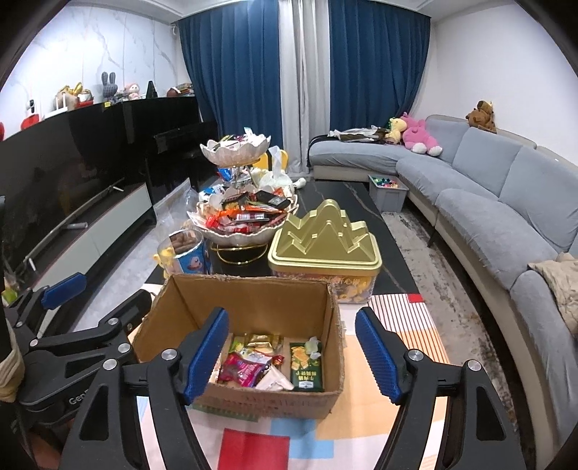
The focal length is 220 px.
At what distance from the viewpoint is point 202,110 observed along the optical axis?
2159mm

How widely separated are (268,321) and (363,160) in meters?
1.684

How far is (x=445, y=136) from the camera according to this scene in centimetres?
159.4

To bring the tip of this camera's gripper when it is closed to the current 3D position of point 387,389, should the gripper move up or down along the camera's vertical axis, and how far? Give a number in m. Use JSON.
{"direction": "down", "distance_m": 0.019}

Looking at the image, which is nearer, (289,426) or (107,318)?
(107,318)

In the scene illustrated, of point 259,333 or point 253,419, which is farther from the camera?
point 259,333

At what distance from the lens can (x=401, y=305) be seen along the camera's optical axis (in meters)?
0.411

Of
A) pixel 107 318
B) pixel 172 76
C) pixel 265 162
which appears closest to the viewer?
pixel 107 318

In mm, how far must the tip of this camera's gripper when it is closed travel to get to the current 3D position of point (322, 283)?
152

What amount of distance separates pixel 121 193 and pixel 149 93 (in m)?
1.001

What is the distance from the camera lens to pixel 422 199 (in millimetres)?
1271

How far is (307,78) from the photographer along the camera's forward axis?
192.1cm

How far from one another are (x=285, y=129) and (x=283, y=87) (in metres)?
0.510

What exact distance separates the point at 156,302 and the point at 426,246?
55.79 inches

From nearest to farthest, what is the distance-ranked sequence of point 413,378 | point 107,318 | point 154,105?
point 413,378, point 107,318, point 154,105

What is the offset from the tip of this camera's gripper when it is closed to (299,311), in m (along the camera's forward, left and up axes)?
(0.181, -0.009, -0.052)

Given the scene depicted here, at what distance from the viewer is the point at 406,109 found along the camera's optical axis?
2.006 m

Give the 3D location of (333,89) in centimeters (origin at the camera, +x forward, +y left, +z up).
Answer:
(197.8, -46.2, 177.4)

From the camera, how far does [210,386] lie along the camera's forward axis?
0.175 metres

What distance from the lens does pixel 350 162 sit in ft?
5.520

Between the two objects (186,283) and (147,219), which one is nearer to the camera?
(186,283)

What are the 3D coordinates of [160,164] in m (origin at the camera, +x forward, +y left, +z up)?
(1.567, 1.123, 0.721)

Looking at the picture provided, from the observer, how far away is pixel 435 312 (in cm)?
82.1

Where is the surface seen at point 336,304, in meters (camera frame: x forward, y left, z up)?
(0.243, -0.050, -0.063)

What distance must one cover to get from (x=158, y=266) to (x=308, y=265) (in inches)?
17.02

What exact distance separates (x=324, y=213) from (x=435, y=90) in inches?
111.00

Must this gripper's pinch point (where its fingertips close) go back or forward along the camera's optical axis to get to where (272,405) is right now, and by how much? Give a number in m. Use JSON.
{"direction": "forward", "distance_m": 0.067}
